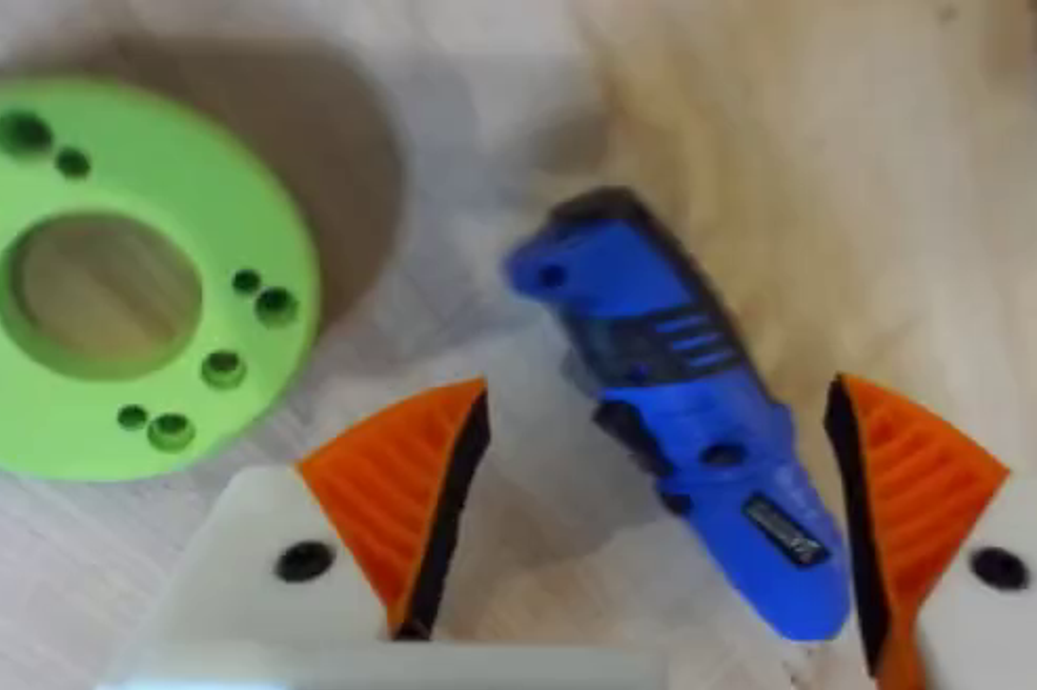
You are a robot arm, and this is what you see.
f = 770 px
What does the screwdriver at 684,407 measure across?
~4.6cm
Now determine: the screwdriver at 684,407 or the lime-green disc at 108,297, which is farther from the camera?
the screwdriver
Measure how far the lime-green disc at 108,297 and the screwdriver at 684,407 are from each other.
~15.1cm
